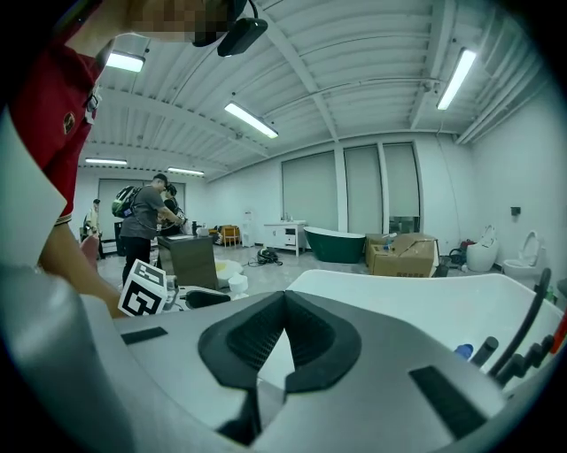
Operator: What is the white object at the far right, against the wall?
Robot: It is a toilet with its lid raised.
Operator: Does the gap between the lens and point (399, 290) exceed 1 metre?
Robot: No.
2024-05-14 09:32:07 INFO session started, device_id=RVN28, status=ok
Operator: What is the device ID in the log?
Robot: RVN28
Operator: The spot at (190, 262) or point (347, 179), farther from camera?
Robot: point (347, 179)
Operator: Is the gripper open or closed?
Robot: Slightly open
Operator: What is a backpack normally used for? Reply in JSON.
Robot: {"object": "backpack", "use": "carrying belongings on the back"}
